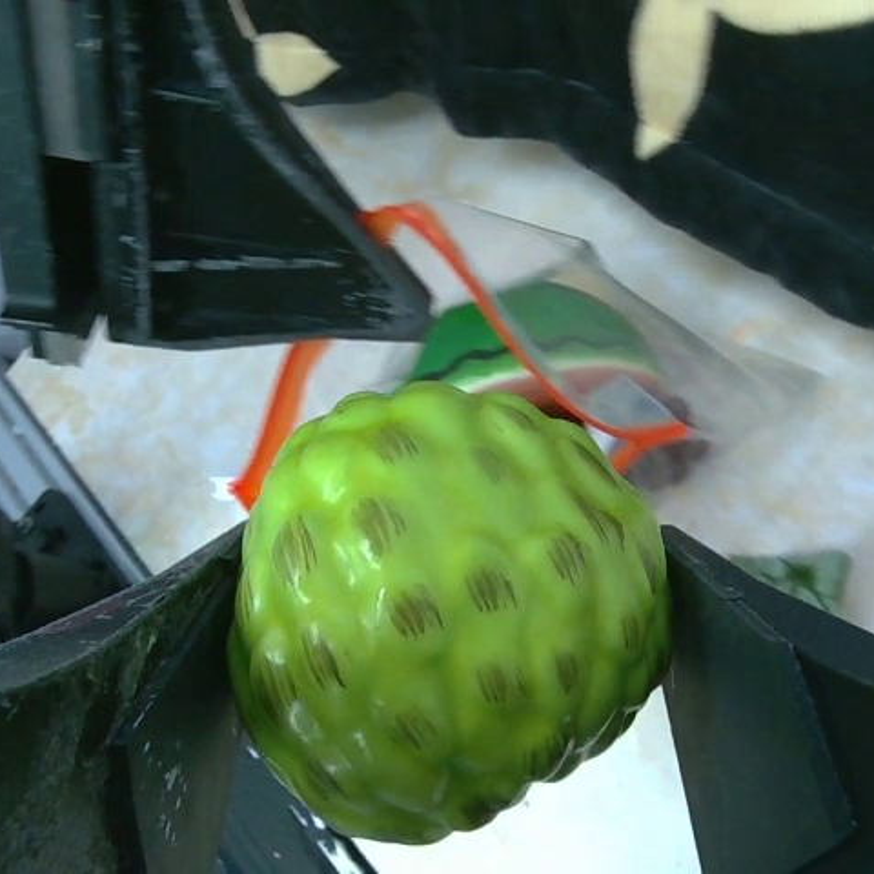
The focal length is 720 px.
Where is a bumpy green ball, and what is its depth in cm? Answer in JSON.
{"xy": [452, 627], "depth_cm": 9.4}
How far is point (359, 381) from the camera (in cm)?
47.6
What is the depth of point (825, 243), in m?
0.312
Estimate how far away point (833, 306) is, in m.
0.321
